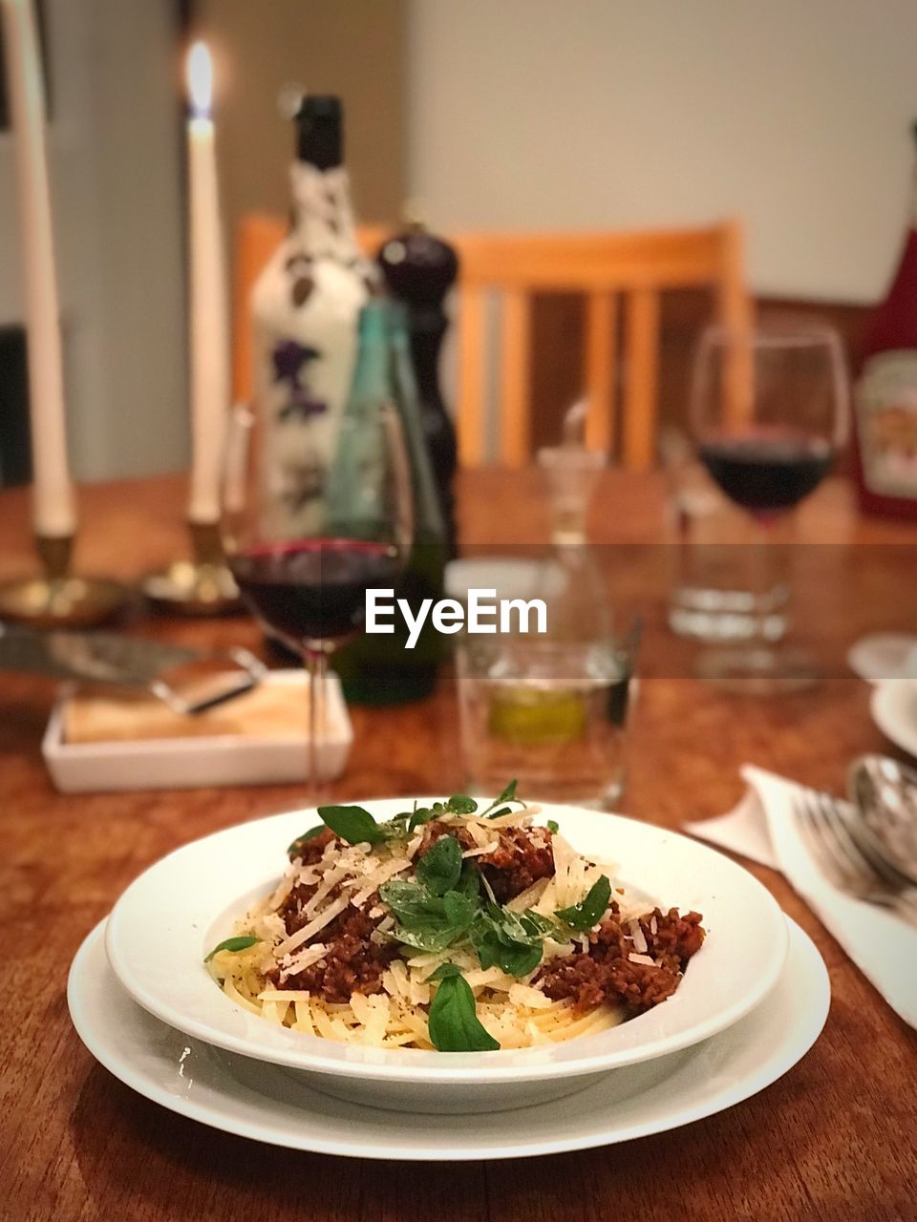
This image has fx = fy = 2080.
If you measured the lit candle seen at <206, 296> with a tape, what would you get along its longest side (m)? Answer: 0.289 meters
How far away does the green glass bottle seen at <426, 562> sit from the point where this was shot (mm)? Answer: 1135 millimeters
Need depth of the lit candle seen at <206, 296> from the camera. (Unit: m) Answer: 1.252 meters
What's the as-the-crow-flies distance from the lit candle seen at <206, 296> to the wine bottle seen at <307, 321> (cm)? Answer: 11.9 centimeters
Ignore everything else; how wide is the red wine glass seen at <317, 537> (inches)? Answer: 3.5 inches
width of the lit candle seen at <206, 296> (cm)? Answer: 2.0 centimeters
